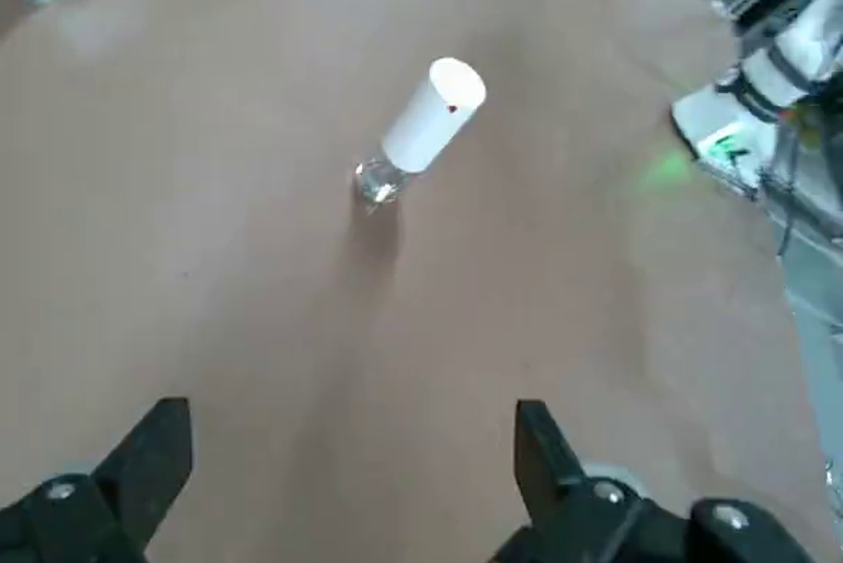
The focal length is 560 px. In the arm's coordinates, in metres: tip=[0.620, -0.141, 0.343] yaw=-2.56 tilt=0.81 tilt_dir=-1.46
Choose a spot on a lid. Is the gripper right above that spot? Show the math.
Lid: pixel (434, 116)
Where the gripper would land: (187, 517)
Gap right in the picture ≈ 0.138 m
Gap up in the picture ≈ 0.333 m
Picture right, in the arm's axes = (cos(yaw), sin(yaw)) = (cos(-2.56), sin(-2.56)) = (-0.836, -0.549)
Picture up, in the arm's axes = (-sin(yaw), cos(yaw)) = (0.549, -0.836)
Move = gap right × picture right + gap up × picture up = 0.138 × (-0.836, -0.549) + 0.333 × (0.549, -0.836) = (0.067, -0.354) m
New position = tip + move = (0.620, -0.141) + (0.067, -0.354) = (0.687, -0.495) m
Length of the move = √(0.067² + (-0.354)²) = 0.360 m
Lined up (within 0.02 m)? 0.360 ≥ 0.02, so no
